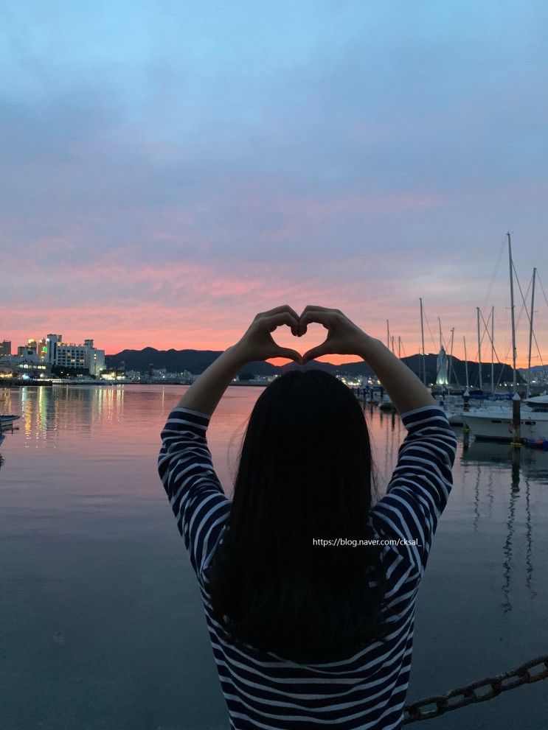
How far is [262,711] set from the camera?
1.16 m

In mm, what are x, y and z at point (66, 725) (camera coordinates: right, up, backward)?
(-1739, -3021, -4570)

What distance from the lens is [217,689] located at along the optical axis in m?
5.34

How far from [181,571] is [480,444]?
2299cm

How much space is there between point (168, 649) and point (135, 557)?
3354mm

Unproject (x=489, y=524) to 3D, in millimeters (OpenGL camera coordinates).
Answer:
(4739, -3506, -12031)

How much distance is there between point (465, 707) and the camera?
5195mm

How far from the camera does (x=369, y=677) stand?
3.80 feet

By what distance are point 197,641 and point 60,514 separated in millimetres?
6949

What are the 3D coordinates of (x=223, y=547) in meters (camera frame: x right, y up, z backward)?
(-0.11, -0.39, -1.17)

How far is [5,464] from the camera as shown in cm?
1889

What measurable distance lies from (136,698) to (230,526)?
193 inches

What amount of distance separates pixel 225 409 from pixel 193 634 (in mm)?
62663

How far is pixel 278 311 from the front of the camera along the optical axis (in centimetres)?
143

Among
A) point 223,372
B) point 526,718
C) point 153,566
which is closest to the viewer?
point 223,372

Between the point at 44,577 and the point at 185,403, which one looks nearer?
the point at 185,403

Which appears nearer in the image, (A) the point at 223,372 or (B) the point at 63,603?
(A) the point at 223,372

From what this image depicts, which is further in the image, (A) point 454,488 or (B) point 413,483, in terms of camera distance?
(A) point 454,488

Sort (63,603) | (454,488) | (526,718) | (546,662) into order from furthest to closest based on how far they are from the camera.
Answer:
(454,488) > (63,603) > (526,718) > (546,662)

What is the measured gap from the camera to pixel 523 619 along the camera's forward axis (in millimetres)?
7035

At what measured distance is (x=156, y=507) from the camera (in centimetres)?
1307

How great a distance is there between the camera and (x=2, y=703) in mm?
4855

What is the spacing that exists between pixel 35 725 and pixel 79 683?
0.71m
